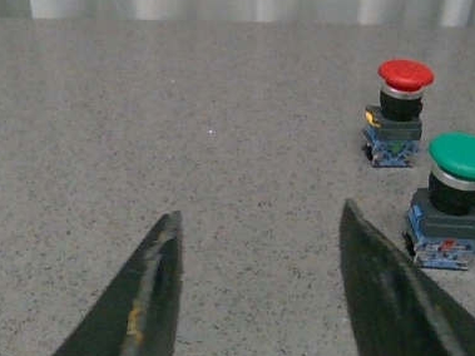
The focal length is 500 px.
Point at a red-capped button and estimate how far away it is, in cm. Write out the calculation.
Pixel: (405, 75)
Opposite edges: (380, 75), (433, 75)
Apparent size = 433 − 380 = 53 px
Actual size ≈ 3.6 cm
Depth = focal length × actual size ÷ apparent size = 500 × 3.6 ÷ 53 = 34.0 cm
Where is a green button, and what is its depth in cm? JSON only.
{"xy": [464, 154], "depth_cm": 26.4}
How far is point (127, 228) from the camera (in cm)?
32.1
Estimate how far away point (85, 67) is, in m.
0.54
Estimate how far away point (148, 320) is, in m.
0.07
